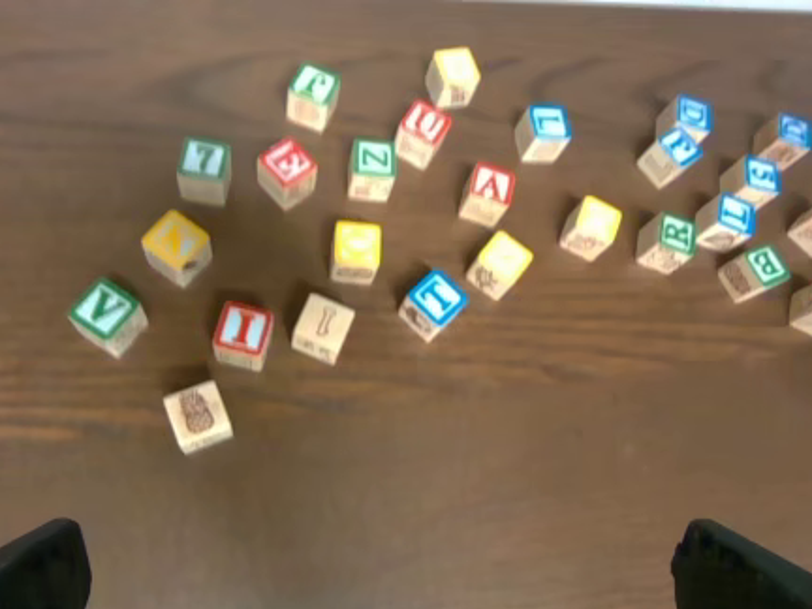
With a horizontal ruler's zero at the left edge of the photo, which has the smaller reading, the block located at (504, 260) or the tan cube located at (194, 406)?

the tan cube

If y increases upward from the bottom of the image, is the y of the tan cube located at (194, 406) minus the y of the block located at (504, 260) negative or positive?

negative

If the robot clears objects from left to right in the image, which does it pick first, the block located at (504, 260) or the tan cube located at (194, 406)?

the tan cube

